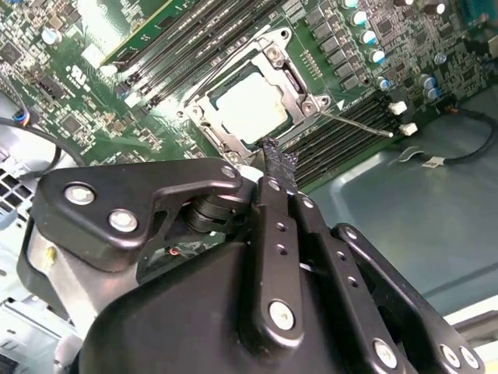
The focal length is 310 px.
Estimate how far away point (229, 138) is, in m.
0.24
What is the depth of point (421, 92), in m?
0.23
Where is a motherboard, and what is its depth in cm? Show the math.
Position in the image: (135, 81)
Endpoints: (22, 95), (472, 95)
Size in pixels = 472 - 22 = 450 px
Real size: about 33.7 cm
Depth = focal length * real size / size in pixels = 310 * 33.7 / 450 = 23.2 cm
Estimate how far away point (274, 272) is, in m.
0.07
